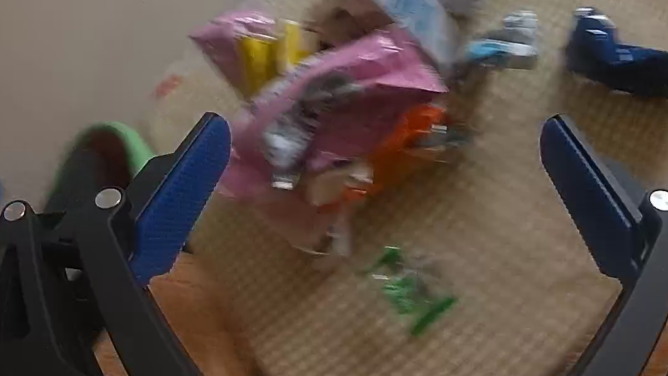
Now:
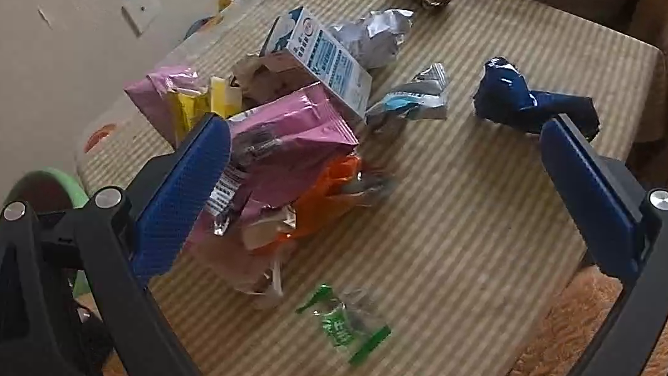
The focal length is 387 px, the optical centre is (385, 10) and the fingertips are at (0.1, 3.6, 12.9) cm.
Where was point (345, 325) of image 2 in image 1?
[410, 292]
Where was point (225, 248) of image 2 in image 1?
[287, 203]
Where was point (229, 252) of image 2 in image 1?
[292, 208]
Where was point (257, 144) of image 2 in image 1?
[333, 90]
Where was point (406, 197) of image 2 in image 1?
[487, 154]
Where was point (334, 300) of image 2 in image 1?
[399, 263]
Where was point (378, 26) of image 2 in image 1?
out of view
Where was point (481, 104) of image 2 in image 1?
[570, 56]
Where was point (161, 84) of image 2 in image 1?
[231, 29]
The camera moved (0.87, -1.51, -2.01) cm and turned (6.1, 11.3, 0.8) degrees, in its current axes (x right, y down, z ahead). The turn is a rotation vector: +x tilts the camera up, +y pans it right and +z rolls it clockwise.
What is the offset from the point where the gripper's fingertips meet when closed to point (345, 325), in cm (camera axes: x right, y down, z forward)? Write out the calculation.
Same point in image 1: (410, 292)
Lens distortion: too large to triangulate
Depth by eye ≈ 20.0 cm
Right of the camera ≈ -2.8 cm
Down from the camera ≈ 21.7 cm
From the fingertips = (right, down, depth) − fingertips = (-2.8, 21.7, 20.0) − (0.1, 3.6, 12.9) = (-2.9, 18.1, 7.1) cm
Between the fingers? no
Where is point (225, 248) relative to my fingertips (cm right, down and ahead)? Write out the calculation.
Same point in image 1: (287, 203)
Lens distortion: too large to triangulate
Depth by eye ≈ 23.8 cm
Right of the camera ≈ -12.3 cm
Down from the camera ≈ 18.3 cm
From the fingertips = (right, down, depth) − fingertips = (-12.3, 18.3, 23.8) − (0.1, 3.6, 12.9) = (-12.4, 14.7, 10.9) cm
Between the fingers? no
